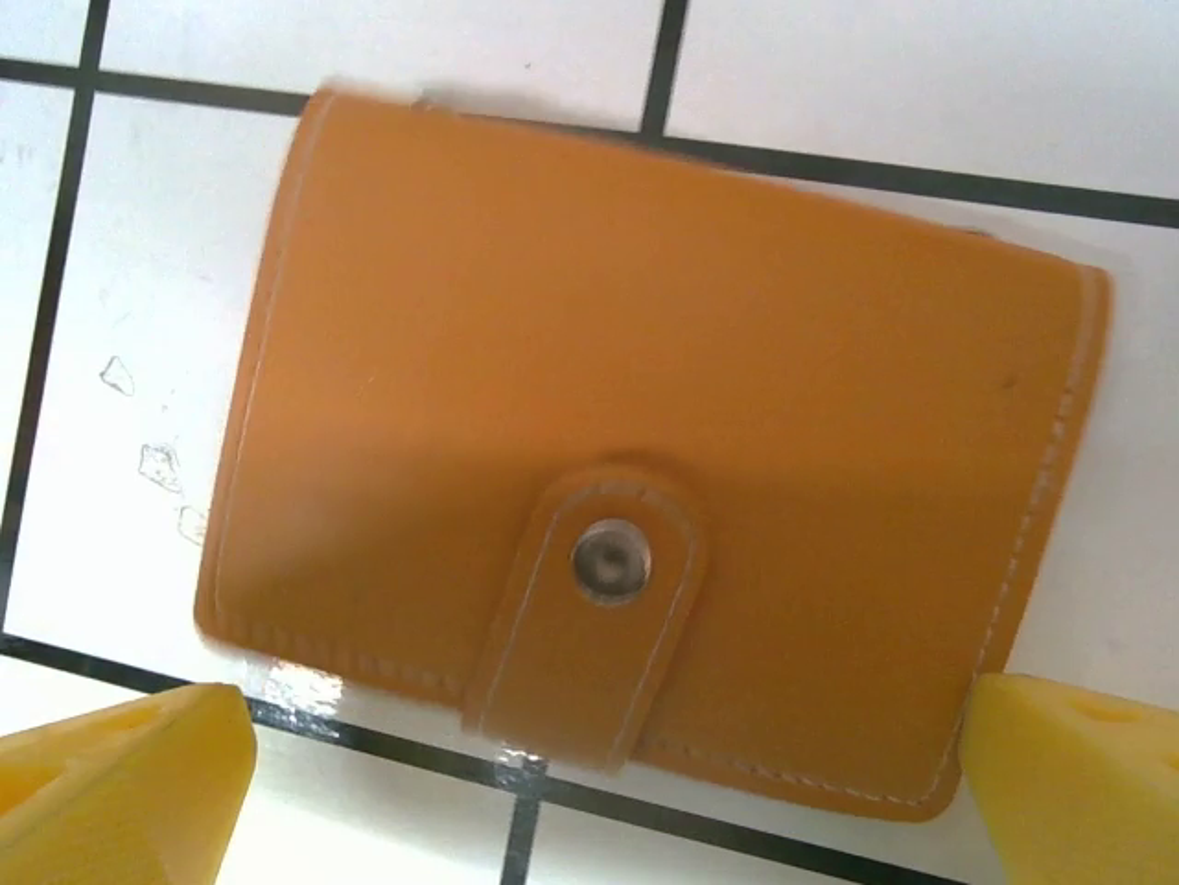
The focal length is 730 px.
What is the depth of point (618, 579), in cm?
8.8
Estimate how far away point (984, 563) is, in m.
0.088
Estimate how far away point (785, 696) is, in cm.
9.1
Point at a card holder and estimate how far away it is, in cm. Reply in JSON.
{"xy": [645, 443], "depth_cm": 8.8}
